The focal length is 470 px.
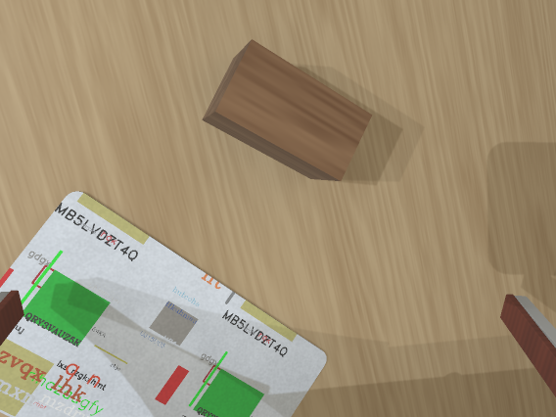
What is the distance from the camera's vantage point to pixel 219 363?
0.428 ft

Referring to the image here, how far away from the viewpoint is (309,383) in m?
0.139

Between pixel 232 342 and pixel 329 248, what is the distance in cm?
3.8

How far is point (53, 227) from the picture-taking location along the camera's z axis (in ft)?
0.378

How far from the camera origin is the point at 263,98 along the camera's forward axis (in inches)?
4.24

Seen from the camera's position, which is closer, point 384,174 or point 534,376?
point 384,174

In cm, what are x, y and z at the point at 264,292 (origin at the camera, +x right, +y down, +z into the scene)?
(-0.4, 2.4, 13.4)

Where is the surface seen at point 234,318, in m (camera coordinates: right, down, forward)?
(-0.012, 0.031, 0.131)

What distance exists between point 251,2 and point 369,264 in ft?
0.271

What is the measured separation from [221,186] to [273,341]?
47mm

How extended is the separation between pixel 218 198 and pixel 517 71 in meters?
0.108

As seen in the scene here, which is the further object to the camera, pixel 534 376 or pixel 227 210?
pixel 534 376

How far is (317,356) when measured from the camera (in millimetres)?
139

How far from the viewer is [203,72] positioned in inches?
4.85

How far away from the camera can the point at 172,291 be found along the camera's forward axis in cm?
12.5

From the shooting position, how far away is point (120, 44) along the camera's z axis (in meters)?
0.117
